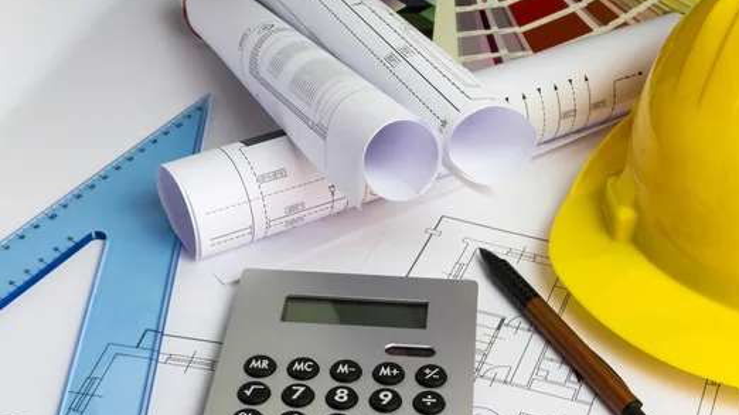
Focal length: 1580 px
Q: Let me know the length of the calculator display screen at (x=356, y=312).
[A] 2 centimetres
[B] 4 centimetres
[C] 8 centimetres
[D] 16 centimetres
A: [C] 8 centimetres
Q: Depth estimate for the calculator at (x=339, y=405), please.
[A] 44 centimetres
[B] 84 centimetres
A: [B] 84 centimetres
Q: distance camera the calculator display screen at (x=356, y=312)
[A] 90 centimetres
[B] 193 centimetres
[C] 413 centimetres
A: [A] 90 centimetres
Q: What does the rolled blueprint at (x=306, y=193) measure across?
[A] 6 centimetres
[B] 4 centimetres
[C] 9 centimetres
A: [A] 6 centimetres
